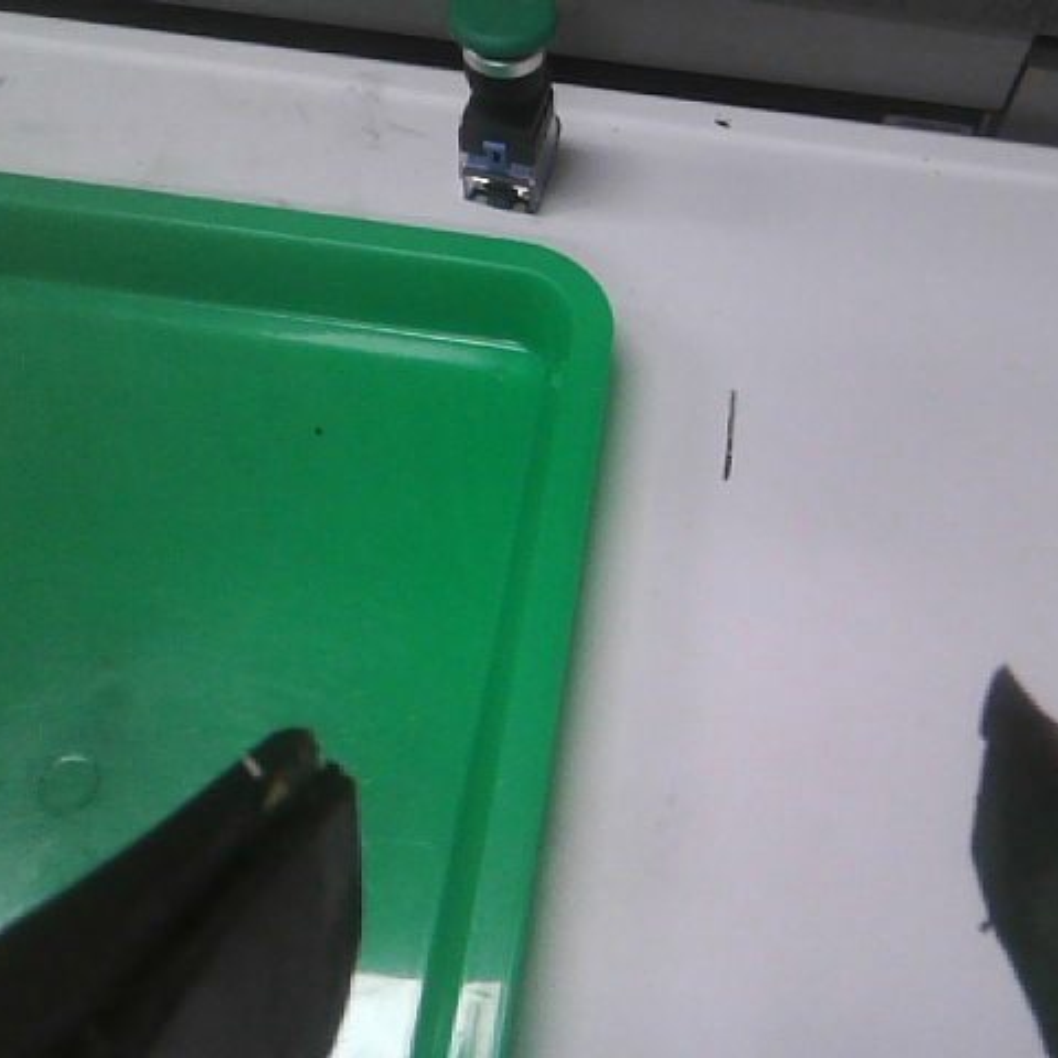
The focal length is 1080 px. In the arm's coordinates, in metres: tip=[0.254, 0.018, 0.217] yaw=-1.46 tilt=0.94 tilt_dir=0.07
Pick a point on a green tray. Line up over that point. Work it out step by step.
Green tray: at (270, 452)
Going straight down, the gripper lands at: (627, 1044)
Offset right in the image ≈ -0.116 m
Offset up in the image ≈ 0.175 m
Image right, in the arm's axes = (cos(yaw), sin(yaw)) = (cos(-1.46), sin(-1.46)) = (0.111, -0.994)
Image up, in the arm's axes = (-sin(yaw), cos(yaw)) = (0.994, 0.111)
Move = offset right × image right + offset up × image up = -0.116 × (0.111, -0.994) + 0.175 × (0.994, 0.111) = (0.161, 0.135) m
Goal = tip + move = (0.254, 0.018) + (0.161, 0.135) = (0.415, 0.153) m
Distance to move = √(0.161² + 0.135²) = 0.210 m
Lined up already (within 0.02 m)? 0.210 ≥ 0.02, so no
